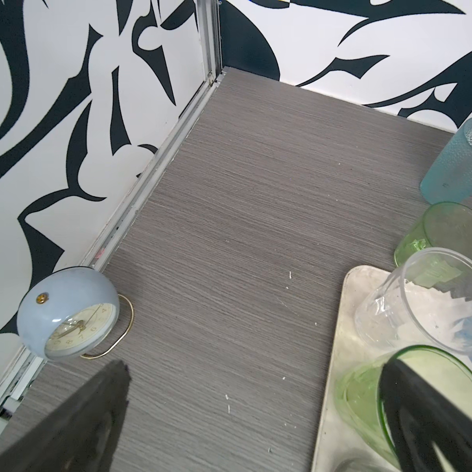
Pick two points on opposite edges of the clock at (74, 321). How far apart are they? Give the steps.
True size ≈ 9.0 cm
Edges: (40, 281), (95, 345)
Apparent size = √((95 - 40)² + (345 - 281)²) = 84 px
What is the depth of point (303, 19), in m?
0.458
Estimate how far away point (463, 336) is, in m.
0.224
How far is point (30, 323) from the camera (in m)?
0.240
